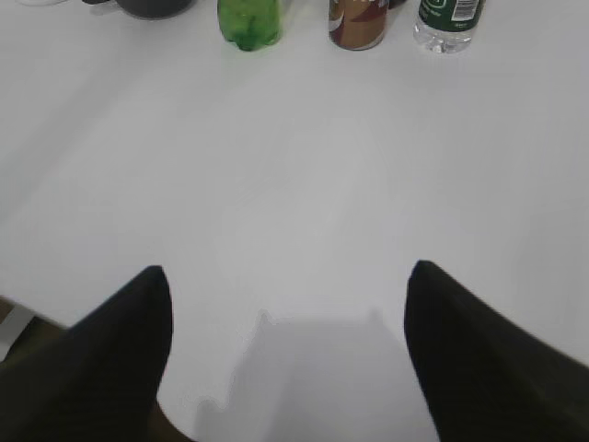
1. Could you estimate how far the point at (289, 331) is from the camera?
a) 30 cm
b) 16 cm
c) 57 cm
a
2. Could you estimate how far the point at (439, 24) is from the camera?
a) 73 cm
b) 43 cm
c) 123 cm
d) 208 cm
b
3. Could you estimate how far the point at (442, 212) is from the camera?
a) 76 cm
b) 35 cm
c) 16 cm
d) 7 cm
b
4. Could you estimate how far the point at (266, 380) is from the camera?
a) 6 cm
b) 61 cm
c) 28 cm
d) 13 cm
c
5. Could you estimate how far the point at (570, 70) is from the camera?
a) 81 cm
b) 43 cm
b
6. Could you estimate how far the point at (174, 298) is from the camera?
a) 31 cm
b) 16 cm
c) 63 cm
a
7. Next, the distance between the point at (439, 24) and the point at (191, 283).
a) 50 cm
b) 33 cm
b
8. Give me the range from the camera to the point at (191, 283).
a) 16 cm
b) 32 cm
b
